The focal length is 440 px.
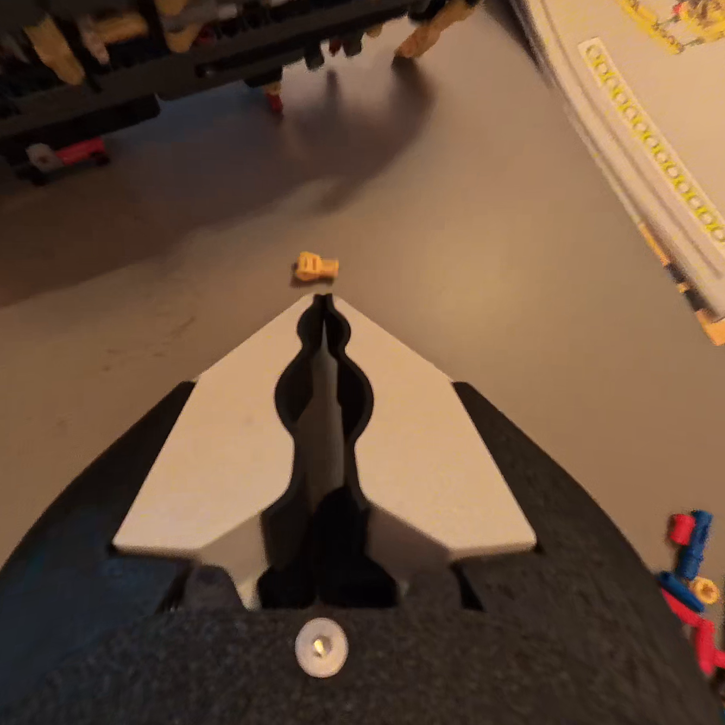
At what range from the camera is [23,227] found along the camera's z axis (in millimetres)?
152

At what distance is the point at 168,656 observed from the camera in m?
0.048

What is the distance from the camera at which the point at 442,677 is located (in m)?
0.049

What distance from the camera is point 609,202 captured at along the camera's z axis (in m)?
0.190

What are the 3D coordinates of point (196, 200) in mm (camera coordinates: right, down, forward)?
(-66, -64, 164)

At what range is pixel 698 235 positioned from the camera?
0.629ft

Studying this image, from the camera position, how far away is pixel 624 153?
0.640ft

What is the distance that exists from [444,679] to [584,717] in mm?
14

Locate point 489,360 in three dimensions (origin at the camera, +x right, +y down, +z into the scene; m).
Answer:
(0.047, -0.002, 0.169)

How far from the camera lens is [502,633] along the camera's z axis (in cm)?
5.3

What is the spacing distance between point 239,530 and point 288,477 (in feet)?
0.038

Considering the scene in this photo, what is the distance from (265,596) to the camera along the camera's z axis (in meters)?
0.142

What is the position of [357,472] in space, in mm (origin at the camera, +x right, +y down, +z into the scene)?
(-1, 18, 76)

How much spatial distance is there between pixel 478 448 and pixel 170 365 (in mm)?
115

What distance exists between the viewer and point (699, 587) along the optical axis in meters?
0.159
